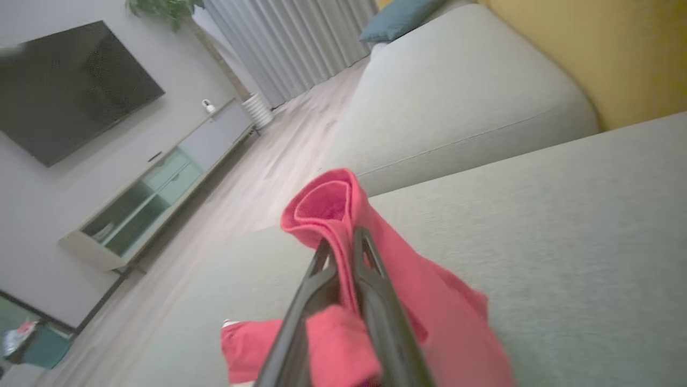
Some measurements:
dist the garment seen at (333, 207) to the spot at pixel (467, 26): 107.7 cm
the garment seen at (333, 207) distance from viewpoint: 11.7 cm
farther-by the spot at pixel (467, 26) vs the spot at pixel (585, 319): 70.4 cm
